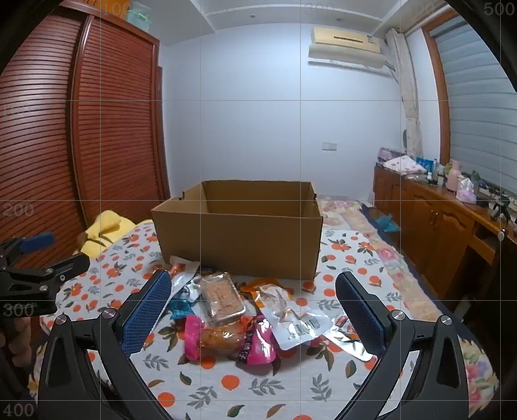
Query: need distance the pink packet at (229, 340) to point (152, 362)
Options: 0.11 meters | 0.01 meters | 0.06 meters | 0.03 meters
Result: 0.11 meters
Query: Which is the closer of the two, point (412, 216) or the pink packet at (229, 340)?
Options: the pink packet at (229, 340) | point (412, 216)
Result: the pink packet at (229, 340)
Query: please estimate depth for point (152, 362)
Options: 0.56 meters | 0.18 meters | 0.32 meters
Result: 0.18 meters
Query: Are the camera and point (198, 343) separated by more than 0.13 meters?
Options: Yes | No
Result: Yes
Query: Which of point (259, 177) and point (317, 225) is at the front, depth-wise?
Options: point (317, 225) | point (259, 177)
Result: point (317, 225)
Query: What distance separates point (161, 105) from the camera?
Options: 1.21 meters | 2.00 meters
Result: 2.00 meters
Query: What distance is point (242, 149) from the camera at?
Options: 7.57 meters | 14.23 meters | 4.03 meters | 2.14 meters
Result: 2.14 meters
